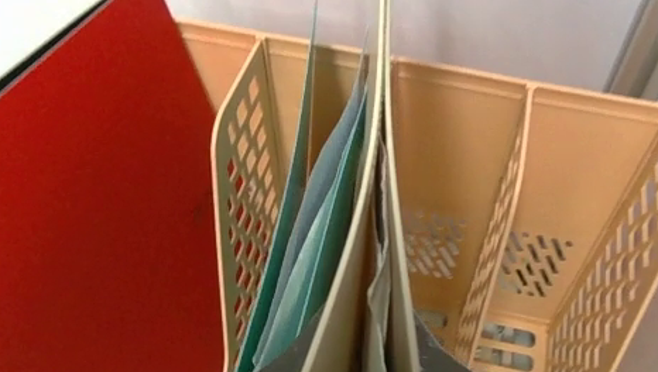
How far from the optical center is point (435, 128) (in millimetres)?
390

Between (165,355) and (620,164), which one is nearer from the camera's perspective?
(620,164)

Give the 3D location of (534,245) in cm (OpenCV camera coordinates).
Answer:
(15.7, 4.6, 45.4)

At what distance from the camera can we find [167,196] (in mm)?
404

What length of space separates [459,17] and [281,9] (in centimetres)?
13.0

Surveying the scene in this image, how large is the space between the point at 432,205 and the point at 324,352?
356 millimetres

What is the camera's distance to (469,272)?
496mm

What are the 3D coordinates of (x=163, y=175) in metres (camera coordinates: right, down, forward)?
(-0.105, -0.006, 0.397)

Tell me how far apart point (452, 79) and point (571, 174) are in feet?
0.340

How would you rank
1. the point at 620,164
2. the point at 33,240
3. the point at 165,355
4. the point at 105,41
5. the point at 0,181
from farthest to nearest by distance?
the point at 165,355 → the point at 620,164 → the point at 105,41 → the point at 33,240 → the point at 0,181

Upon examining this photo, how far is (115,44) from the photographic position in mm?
346

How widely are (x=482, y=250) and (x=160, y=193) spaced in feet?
0.788

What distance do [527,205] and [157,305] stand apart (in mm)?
262

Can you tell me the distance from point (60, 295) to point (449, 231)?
0.896 ft

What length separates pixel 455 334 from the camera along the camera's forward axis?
525mm

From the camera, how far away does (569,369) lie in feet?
1.421

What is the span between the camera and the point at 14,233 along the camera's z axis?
31.0cm

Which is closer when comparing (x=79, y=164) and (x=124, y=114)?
(x=79, y=164)

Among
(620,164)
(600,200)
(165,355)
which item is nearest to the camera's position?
(620,164)

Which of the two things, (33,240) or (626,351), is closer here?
(33,240)

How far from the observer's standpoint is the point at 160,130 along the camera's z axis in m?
0.389

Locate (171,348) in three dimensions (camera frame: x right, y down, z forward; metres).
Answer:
(-0.112, 0.117, 0.434)

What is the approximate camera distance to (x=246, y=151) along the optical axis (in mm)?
381
